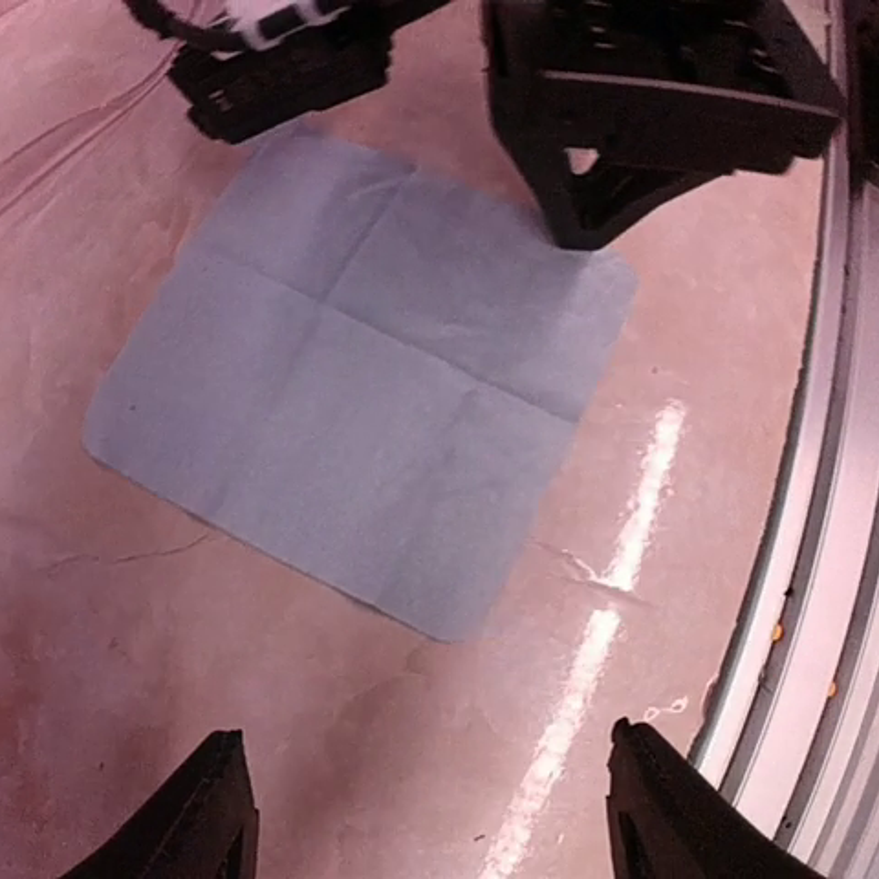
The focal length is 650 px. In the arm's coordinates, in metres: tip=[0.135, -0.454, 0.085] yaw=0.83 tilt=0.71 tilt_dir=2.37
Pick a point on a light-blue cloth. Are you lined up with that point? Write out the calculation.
Light-blue cloth: at (358, 374)
Spot straight below the gripper: (422, 696)
Gap right in the picture ≈ -0.018 m
Gap up in the picture ≈ 0.094 m
Picture right, in the arm's axes = (cos(yaw), sin(yaw)) = (cos(0.83), sin(0.83)) = (0.675, 0.738)
Picture up, in the arm's axes = (-sin(yaw), cos(yaw)) = (-0.738, 0.675)
Move = gap right * picture right + gap up * picture up = -0.018 * (0.675, 0.738) + 0.094 * (-0.738, 0.675) = (-0.082, 0.050) m
New position = tip + move = (0.135, -0.454) + (-0.082, 0.050) = (0.053, -0.404) m
Length of the move = sqrt((-0.082)^2 + 0.050^2) = 0.096 m
Lined up (within 0.02 m)? 0.096 >= 0.02, so no
